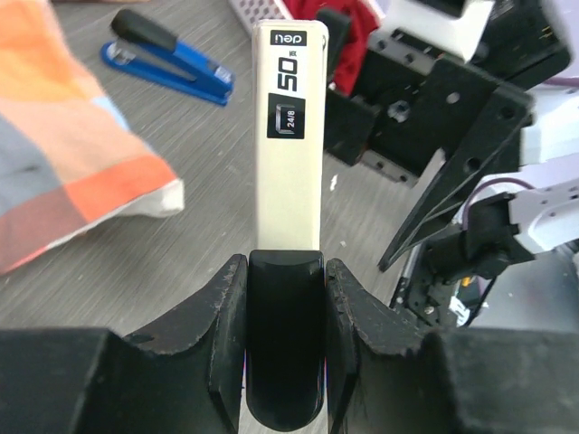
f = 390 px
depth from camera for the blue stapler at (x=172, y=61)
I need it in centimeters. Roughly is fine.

Approximately 44 cm

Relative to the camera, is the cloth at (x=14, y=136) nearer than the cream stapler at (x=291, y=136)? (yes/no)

No

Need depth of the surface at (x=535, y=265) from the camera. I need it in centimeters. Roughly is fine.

Approximately 72 cm

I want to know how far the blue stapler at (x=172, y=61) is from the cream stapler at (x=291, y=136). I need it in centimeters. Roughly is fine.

Approximately 37 cm

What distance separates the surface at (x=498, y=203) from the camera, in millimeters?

Approximately 481 mm

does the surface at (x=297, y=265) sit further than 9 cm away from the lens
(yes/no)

Yes

